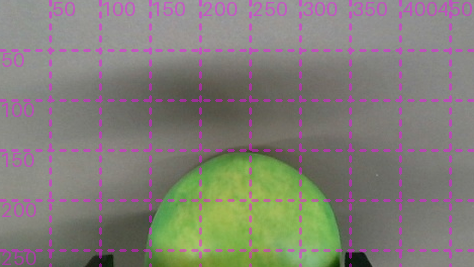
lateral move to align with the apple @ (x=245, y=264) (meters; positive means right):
0.007
